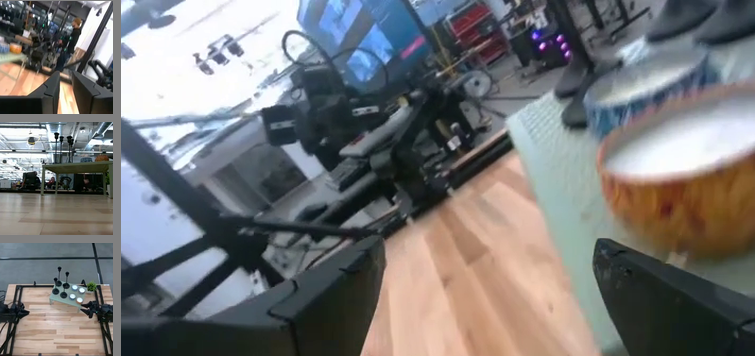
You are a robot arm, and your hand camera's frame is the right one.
The end effector reaches the orange tealight at column 712, row 169 with its fingertips after moving 6.0 centimetres right, 2.8 centimetres up and 0.4 centimetres back.
